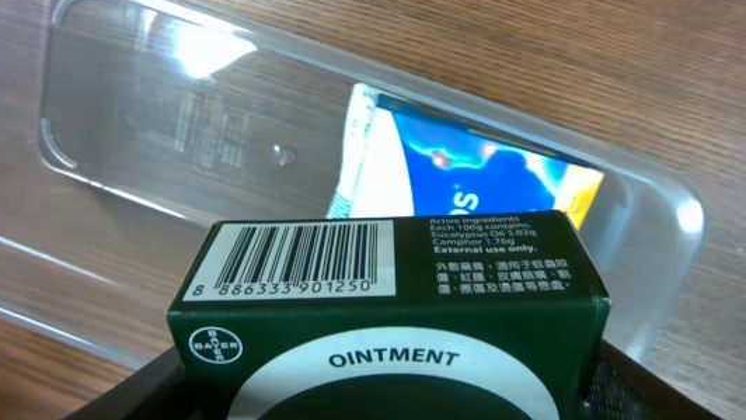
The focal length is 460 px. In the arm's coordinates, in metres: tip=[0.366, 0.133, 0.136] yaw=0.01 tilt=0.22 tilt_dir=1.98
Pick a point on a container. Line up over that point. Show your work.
Container: pixel (108, 68)
Where the gripper would land: (404, 334)
Offset right in the picture ≈ -0.177 m
Offset up in the picture ≈ 0.052 m
Picture right, in the arm's axes = (cos(yaw), sin(yaw)) = (cos(0.01), sin(0.01)) = (1.000, 0.010)
Picture up, in the arm's axes = (-sin(yaw), cos(yaw)) = (-0.010, 1.000)
Move = offset right × picture right + offset up × picture up = -0.177 × (1.000, 0.010) + 0.052 × (-0.010, 1.000) = (-0.178, 0.050) m
Target = tip + move = (0.366, 0.133) + (-0.178, 0.050) = (0.188, 0.183) m
Distance to move = √((-0.178)² + 0.050²) = 0.185 m
Lined up already (within 0.02 m)? 0.185 ≥ 0.02, so no
